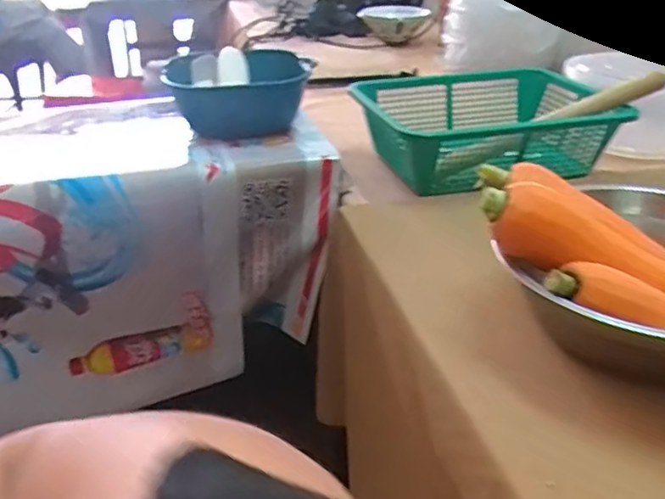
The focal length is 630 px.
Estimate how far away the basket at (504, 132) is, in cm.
90.6
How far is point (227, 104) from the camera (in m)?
0.907
